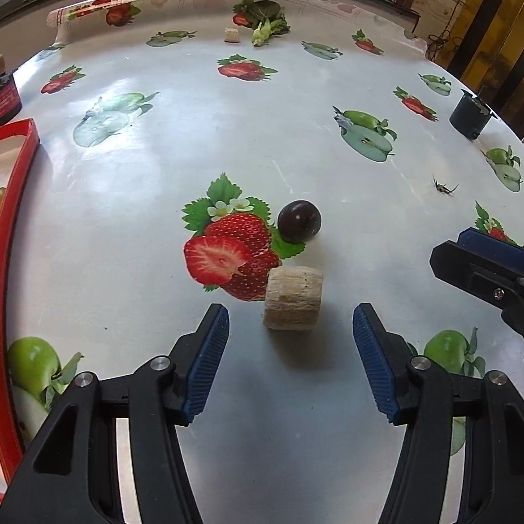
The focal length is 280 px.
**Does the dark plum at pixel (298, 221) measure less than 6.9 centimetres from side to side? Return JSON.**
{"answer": true}

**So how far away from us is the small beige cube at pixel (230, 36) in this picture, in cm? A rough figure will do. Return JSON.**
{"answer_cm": 35}

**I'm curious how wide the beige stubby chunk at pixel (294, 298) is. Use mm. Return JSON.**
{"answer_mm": 27}

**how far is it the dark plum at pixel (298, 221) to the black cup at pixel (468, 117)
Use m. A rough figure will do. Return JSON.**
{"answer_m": 0.37}

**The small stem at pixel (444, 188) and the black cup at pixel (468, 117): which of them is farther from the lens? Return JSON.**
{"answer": "black cup"}

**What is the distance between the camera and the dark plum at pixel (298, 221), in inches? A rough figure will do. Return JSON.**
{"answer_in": 7}

